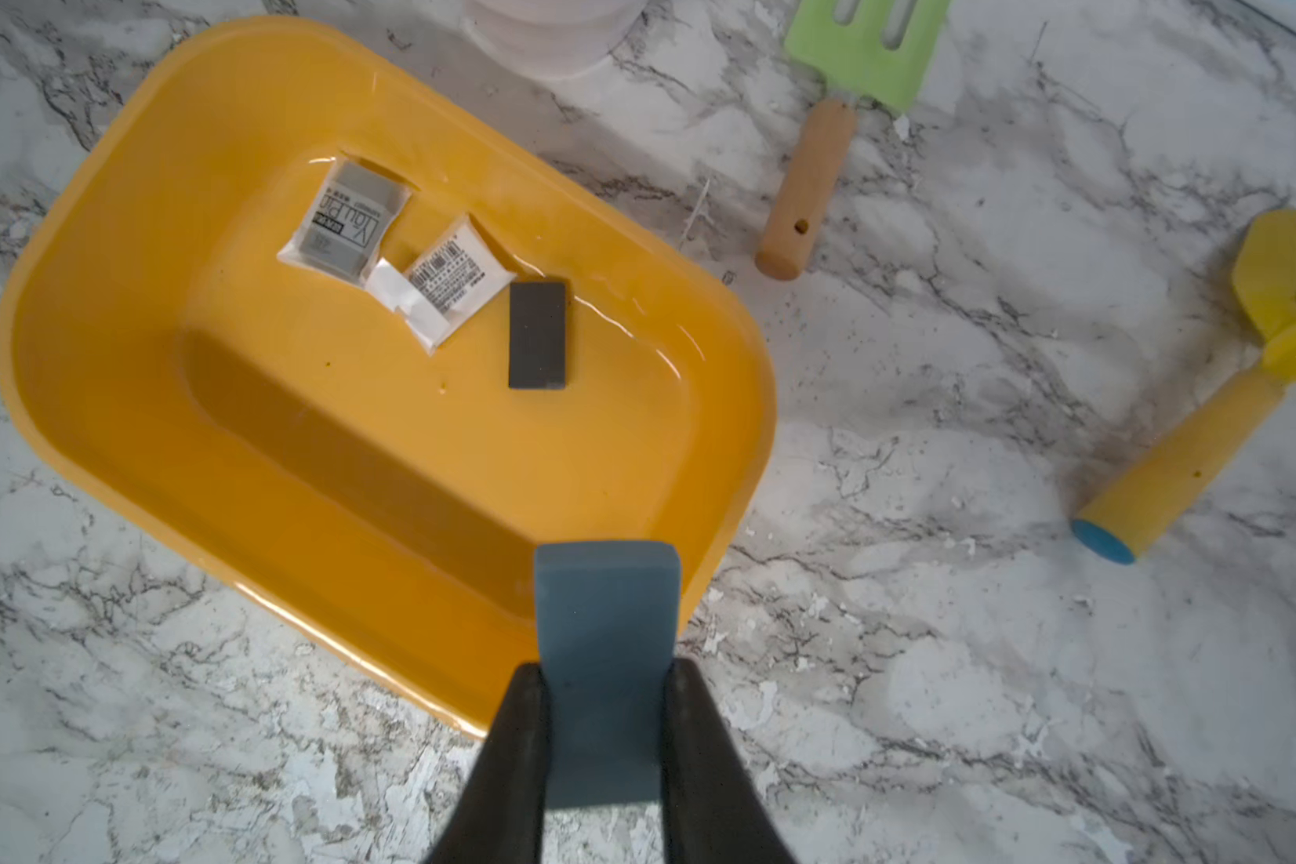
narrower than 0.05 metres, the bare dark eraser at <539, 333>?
Yes
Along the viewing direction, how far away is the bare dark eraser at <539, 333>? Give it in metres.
0.235 metres
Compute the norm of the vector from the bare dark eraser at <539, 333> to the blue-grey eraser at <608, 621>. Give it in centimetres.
16.3 centimetres
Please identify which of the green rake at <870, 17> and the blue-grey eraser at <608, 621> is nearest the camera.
The blue-grey eraser
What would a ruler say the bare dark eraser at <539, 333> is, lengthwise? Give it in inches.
1.8 inches
